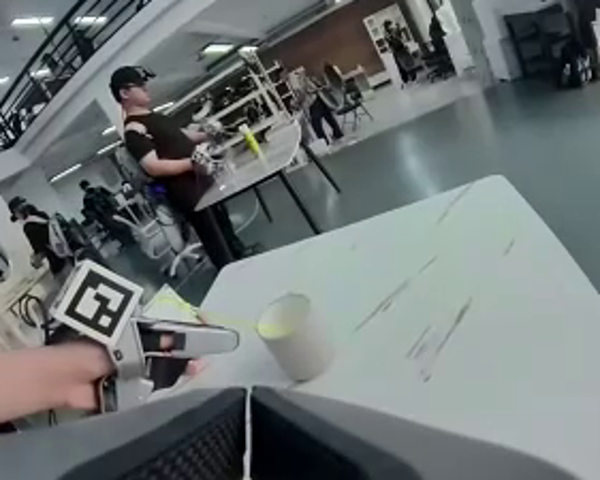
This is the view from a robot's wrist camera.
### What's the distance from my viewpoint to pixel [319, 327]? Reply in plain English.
In camera coordinates, pixel [319, 327] has a depth of 419 mm.

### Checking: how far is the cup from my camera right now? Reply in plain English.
The z-distance from the camera to the cup is 392 mm.

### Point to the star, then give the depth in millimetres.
The camera can't see the star from here.

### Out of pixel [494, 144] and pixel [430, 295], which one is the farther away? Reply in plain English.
Looking at pixel [494, 144] and pixel [430, 295], the one further back is pixel [494, 144].

